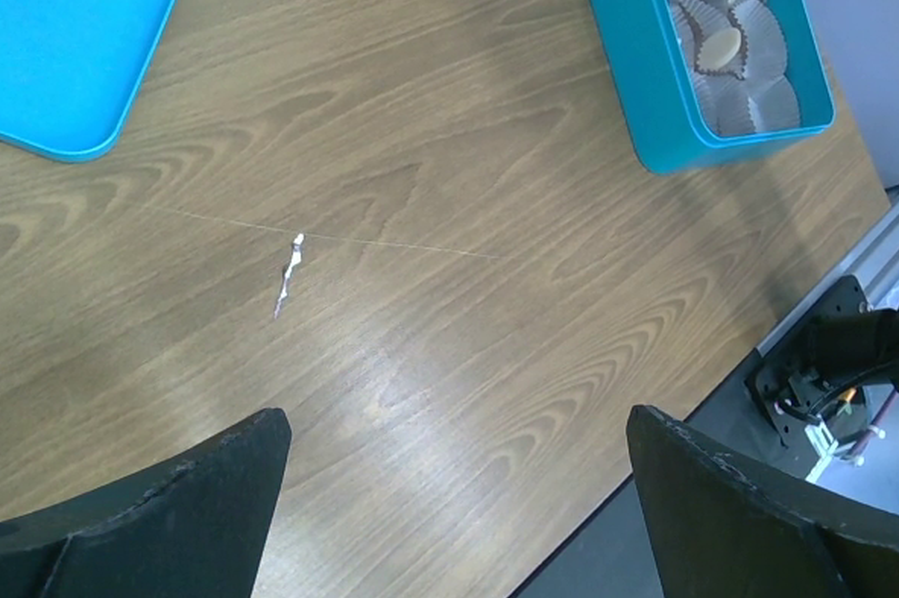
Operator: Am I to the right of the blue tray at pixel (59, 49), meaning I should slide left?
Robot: Yes
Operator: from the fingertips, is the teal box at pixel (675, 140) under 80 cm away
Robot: Yes
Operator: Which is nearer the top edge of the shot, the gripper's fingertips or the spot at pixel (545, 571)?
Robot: The gripper's fingertips
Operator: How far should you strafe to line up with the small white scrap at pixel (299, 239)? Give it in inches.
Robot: Left 3.3 in
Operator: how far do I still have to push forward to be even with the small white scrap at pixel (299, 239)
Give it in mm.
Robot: ~168 mm
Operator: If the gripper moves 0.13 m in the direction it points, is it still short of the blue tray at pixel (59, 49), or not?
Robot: Yes
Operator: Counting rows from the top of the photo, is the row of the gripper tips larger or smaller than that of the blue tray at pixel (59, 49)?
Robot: Larger
